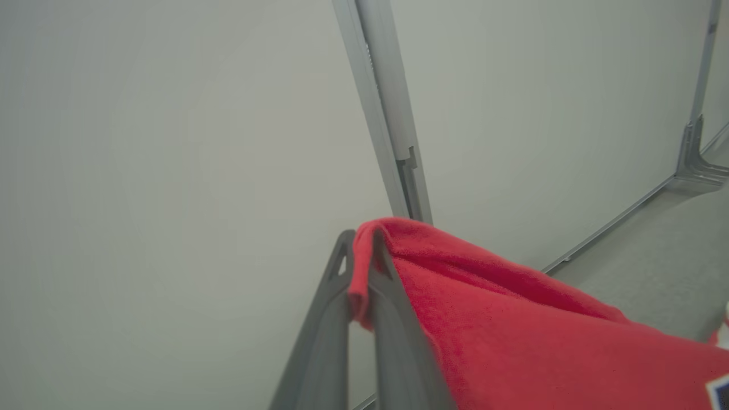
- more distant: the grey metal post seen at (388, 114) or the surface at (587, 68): The surface at (587, 68).
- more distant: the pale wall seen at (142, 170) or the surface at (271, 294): The surface at (271, 294).
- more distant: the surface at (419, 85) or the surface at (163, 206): The surface at (419, 85).
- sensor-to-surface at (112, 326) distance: 0.303 metres.
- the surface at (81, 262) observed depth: 0.276 metres.
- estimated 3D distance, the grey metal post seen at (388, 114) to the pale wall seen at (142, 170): 0.300 metres.
